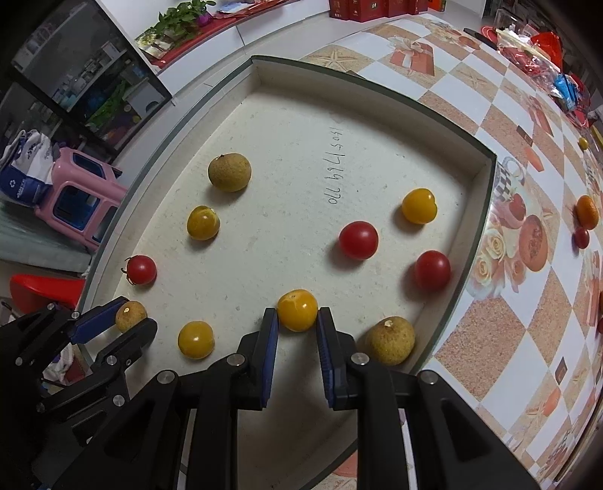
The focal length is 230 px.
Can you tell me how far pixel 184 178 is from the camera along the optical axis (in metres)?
0.163

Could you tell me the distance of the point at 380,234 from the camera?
0.435 feet

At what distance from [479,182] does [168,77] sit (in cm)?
142.7

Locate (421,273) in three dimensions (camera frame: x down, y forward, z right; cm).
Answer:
(0.9, 11.3, 6.8)

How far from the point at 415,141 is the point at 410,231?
73 millimetres

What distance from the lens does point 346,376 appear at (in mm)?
72

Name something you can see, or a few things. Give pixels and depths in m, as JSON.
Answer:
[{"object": "yellow tomato", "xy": [297, 309], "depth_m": 0.112}, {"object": "checked tablecloth", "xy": [490, 323], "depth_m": 0.112}]

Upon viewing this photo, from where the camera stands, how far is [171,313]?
0.142 meters

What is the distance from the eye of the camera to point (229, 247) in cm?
14.3

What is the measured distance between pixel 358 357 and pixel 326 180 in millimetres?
108

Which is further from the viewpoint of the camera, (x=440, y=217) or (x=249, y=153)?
(x=249, y=153)

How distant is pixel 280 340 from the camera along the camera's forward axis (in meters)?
0.129

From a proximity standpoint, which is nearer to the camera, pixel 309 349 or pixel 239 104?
pixel 309 349

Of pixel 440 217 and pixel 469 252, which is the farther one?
pixel 440 217

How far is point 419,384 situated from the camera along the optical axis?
0.199 feet

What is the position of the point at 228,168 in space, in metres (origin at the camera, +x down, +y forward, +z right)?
(-0.053, 0.129, -0.040)

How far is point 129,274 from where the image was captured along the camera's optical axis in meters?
0.133

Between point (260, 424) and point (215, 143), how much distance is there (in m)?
0.210
